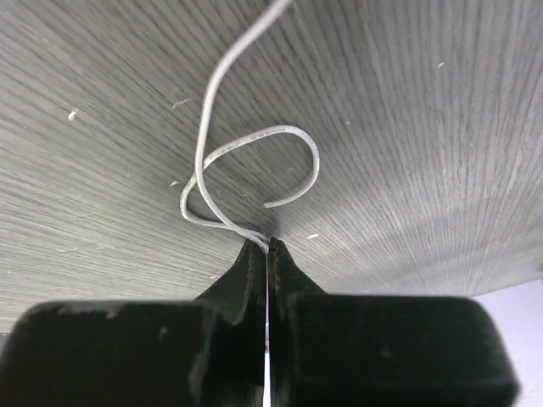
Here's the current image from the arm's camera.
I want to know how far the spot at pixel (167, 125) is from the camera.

The picture puts the spot at pixel (167, 125) at a depth of 7.9 centimeters.

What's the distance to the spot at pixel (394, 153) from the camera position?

The camera depth at the spot at pixel (394, 153) is 11.1 centimeters.

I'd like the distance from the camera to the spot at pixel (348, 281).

The estimated depth of the spot at pixel (348, 281) from the camera is 25.7 centimeters.

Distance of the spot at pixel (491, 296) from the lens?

Seen from the camera, the spot at pixel (491, 296) lies at a depth of 57.0 centimeters.

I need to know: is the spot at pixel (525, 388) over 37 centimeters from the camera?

Yes.

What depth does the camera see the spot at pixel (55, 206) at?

The spot at pixel (55, 206) appears at a camera distance of 9.8 centimeters.

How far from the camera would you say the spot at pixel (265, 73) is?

In camera coordinates, the spot at pixel (265, 73) has a depth of 7.2 centimeters.

